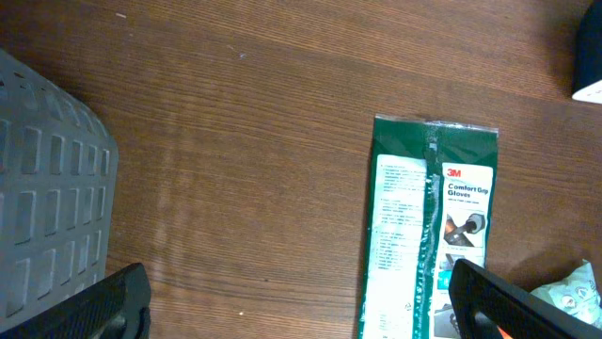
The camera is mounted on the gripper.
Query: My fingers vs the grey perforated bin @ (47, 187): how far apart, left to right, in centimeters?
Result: left by 16.0 centimeters
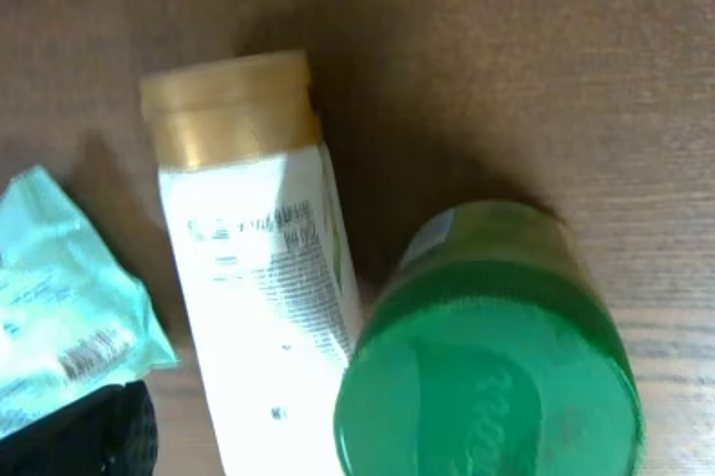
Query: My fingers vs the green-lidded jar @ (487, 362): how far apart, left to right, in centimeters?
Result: right by 1.2 centimeters
